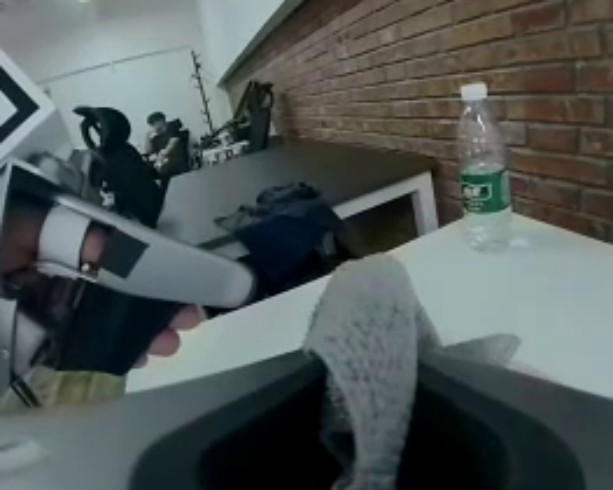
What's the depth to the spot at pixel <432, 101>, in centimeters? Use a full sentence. The spot at pixel <432, 101> lies at roughly 85.7 cm from the camera.
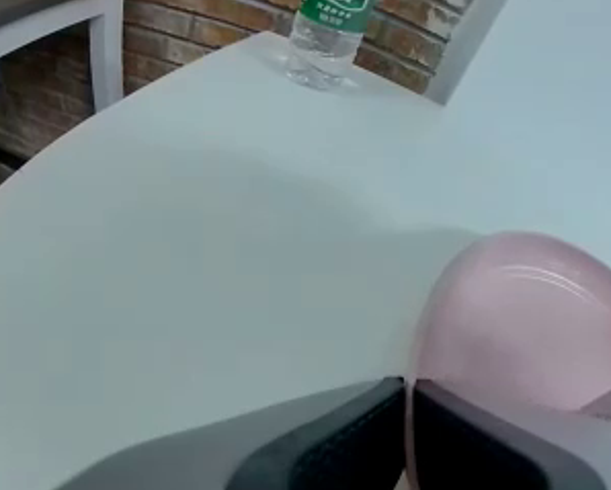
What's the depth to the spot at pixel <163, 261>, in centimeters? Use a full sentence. The spot at pixel <163, 261> lies at roughly 14.3 cm from the camera.
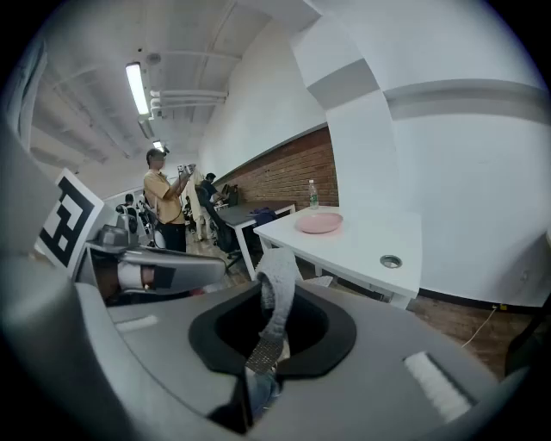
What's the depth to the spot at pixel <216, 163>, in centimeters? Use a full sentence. The spot at pixel <216, 163> lies at roughly 305.5 cm from the camera.
